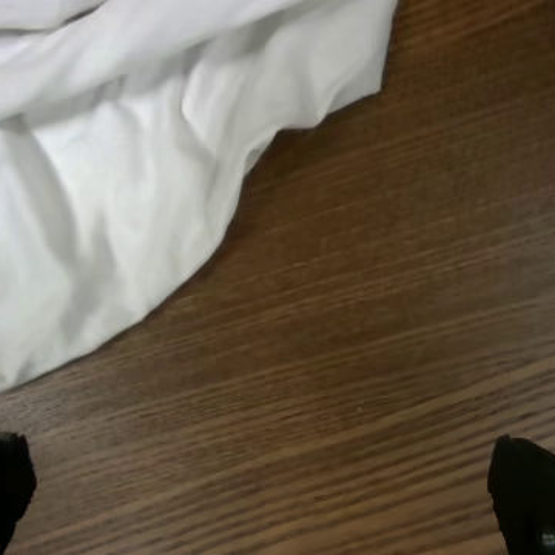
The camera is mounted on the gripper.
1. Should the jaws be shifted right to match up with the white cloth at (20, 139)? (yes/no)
No
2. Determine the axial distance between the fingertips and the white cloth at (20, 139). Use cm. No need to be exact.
About 13 centimeters
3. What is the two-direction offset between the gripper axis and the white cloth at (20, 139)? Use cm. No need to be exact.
Left by 10 centimeters and up by 4 centimeters
